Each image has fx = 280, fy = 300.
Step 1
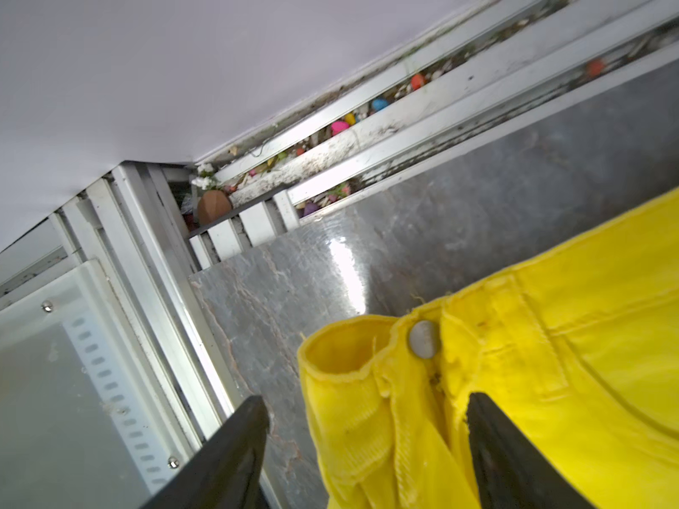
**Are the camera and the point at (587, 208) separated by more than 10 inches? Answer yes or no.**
No

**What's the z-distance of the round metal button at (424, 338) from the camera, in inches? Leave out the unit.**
5.1

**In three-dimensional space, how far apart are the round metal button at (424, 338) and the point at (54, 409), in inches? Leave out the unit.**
14.0

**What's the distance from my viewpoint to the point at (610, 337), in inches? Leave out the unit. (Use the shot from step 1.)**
4.3

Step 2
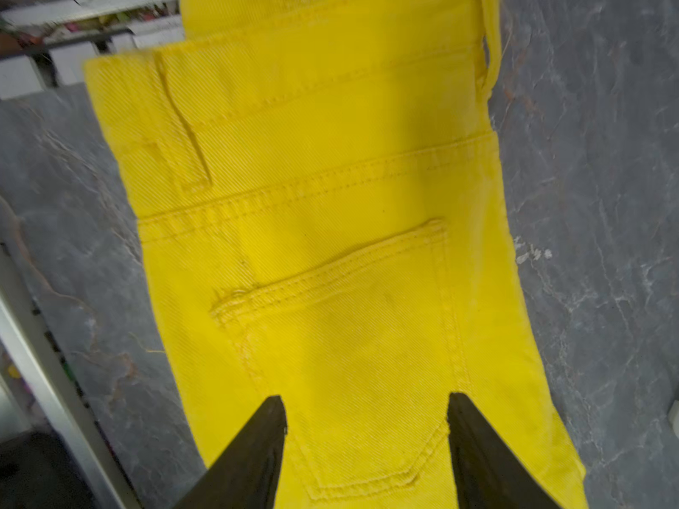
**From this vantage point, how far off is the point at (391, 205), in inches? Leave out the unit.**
6.1

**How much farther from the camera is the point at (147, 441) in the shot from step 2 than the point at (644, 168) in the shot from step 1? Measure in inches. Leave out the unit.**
2.7

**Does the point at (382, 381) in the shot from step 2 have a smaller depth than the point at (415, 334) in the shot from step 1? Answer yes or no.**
No

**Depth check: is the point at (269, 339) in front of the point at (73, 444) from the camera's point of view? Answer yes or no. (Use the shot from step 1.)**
Yes

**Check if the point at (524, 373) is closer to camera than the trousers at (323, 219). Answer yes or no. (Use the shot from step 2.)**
No

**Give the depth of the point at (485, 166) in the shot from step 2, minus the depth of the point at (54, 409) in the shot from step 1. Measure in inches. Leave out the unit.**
-5.1

